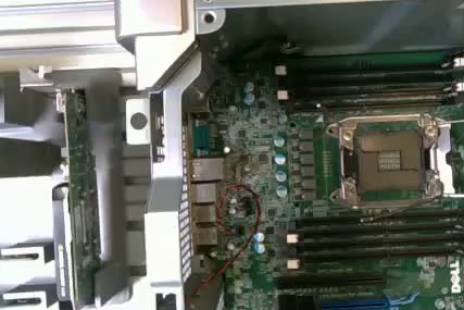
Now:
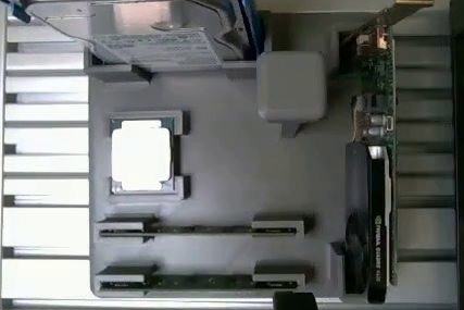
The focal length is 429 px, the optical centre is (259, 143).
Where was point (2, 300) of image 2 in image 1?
out of view
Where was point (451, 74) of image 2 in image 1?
hidden
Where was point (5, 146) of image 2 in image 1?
out of view
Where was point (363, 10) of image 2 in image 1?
[108, 66]
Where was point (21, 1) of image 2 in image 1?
out of view
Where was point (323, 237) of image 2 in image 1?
hidden
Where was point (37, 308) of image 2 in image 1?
out of view
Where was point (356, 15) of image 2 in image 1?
[102, 71]
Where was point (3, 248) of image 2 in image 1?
out of view
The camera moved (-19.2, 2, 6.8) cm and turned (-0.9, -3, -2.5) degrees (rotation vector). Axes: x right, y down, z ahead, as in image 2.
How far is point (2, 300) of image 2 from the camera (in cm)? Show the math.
Same point in image 1: out of view, so can't triangulate
Depth by eye ≈ 33.0 cm
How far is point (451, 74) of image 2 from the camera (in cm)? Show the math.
Same point in image 1: hidden, so can't triangulate
Depth by eye ≈ 30.8 cm
